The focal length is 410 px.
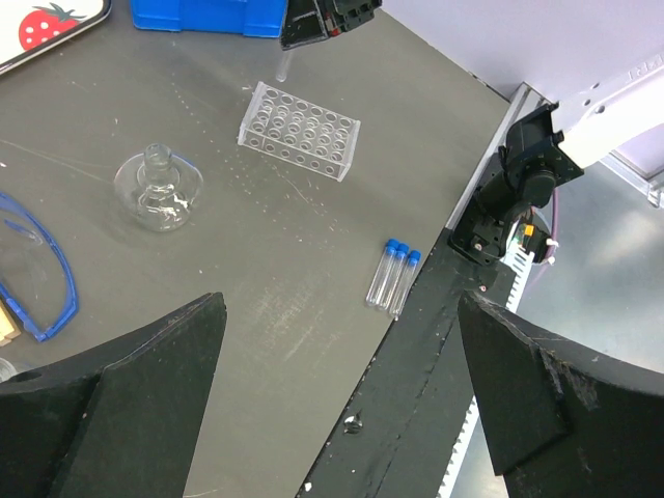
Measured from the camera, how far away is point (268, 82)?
533 millimetres

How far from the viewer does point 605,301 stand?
0.565m

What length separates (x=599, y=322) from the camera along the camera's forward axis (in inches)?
21.42

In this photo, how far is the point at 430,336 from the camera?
1.478 ft

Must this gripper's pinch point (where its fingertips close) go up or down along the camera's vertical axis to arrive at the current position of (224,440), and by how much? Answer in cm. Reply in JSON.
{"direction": "down", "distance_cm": 14.5}

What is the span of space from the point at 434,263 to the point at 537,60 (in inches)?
17.49

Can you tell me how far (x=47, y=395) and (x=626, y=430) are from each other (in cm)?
8.8

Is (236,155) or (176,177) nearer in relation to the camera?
(176,177)

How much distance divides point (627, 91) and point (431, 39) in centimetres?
41.1

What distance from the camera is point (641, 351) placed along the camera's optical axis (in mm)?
546

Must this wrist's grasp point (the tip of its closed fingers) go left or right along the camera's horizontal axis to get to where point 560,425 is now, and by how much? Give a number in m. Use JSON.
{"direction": "right", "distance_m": 0.043}

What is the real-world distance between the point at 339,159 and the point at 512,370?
43.8cm

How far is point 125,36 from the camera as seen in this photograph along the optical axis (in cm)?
49.0

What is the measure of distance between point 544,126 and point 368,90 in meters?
0.253

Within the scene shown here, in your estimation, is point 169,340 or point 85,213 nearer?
point 169,340

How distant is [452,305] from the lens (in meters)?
0.478

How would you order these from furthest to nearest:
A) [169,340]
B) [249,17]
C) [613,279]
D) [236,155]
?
[613,279], [249,17], [236,155], [169,340]

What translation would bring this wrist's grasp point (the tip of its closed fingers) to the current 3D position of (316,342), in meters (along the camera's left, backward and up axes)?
(0.021, -0.259, -0.075)

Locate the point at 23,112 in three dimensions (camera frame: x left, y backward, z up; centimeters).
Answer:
(32.1, -41.0, 14.0)

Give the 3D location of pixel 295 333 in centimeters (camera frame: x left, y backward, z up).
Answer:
(4.2, -40.6, -8.4)

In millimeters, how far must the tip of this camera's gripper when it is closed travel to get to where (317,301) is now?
282

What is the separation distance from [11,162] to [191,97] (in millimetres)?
197

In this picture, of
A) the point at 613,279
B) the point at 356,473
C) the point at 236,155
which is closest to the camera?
the point at 356,473

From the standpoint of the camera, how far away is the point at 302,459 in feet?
1.181

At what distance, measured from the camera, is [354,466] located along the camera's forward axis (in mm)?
369

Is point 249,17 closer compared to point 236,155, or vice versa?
point 236,155

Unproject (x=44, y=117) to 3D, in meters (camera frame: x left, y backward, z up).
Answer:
(0.304, -0.415, 0.137)
